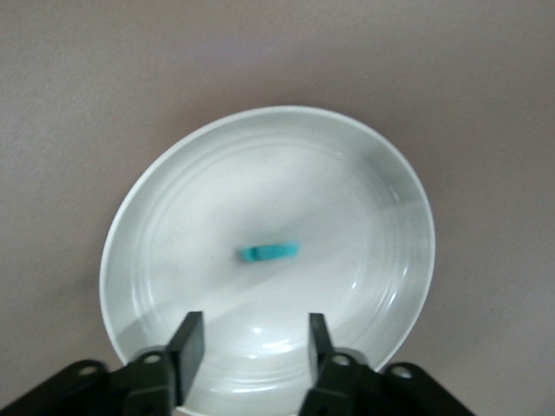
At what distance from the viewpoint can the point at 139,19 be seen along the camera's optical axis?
0.547ft

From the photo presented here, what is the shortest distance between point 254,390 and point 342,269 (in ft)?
0.335

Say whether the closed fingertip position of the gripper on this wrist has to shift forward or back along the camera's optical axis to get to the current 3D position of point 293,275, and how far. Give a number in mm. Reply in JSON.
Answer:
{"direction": "forward", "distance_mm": 55}

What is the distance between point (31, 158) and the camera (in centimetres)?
17.1

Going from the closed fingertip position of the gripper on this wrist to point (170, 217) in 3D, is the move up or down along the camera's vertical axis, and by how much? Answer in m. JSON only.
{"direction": "up", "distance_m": 0.055}

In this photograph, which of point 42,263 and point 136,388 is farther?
point 42,263

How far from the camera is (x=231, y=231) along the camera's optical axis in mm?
200

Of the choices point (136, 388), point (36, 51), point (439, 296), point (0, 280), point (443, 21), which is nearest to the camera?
point (136, 388)

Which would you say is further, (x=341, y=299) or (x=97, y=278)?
(x=341, y=299)

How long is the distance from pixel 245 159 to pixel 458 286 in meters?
0.197

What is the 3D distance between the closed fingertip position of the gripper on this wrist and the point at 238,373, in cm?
8.0

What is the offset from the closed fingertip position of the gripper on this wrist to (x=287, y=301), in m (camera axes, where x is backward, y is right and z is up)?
(-0.059, 0.016, -0.001)

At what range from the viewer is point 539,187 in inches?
10.08

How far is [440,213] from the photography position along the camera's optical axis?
24.0 cm

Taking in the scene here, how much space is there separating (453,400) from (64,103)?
0.206 metres

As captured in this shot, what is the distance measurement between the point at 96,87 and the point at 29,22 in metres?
0.038

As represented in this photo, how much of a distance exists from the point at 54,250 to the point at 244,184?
4.42 inches

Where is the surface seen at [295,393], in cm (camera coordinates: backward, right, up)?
(-23.2, 1.1, -12.9)

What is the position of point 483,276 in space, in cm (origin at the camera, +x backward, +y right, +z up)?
(-26.6, 16.3, -5.3)

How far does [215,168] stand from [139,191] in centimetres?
4.3

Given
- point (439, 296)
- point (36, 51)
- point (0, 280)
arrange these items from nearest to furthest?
1. point (36, 51)
2. point (0, 280)
3. point (439, 296)

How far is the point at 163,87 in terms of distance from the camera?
177 millimetres

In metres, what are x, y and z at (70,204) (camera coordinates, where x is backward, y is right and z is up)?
(-0.181, -0.114, 0.003)

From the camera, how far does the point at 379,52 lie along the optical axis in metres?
0.199

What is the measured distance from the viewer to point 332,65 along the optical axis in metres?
0.195

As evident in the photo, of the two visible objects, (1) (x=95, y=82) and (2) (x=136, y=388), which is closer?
(2) (x=136, y=388)

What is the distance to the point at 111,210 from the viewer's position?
0.187m
